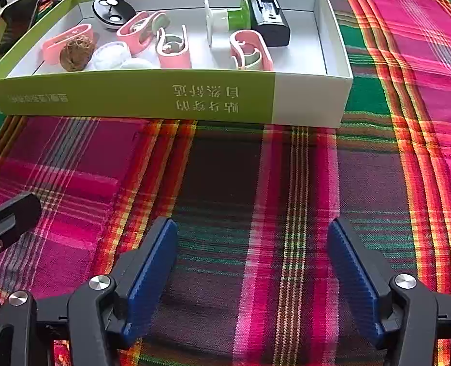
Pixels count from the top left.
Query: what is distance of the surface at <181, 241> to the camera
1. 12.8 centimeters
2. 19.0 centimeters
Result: 1.
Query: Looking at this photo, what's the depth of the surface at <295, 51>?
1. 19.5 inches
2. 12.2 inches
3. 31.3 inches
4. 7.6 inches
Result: 4.
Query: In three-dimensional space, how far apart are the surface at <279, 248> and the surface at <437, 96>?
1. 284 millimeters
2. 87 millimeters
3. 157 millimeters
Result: 3.
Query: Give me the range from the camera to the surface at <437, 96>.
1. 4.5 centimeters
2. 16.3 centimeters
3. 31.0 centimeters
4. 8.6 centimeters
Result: 2.
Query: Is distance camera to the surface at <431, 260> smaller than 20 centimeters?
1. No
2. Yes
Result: 2.
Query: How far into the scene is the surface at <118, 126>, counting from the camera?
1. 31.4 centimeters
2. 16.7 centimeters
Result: 2.
